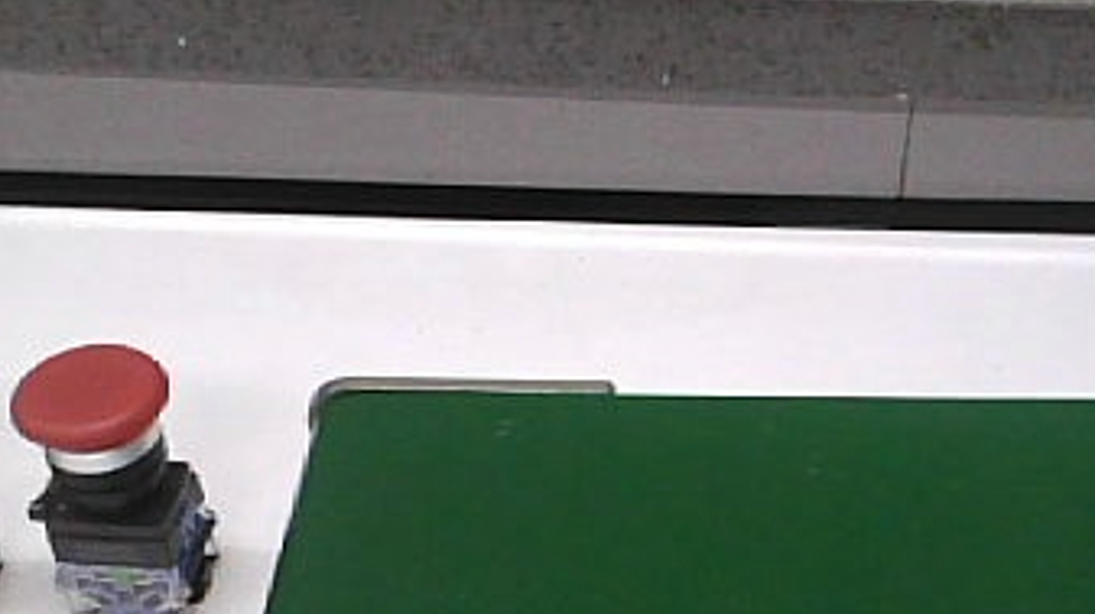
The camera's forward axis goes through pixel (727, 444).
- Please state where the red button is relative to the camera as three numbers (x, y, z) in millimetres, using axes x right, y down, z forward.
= (-159, -13, 406)
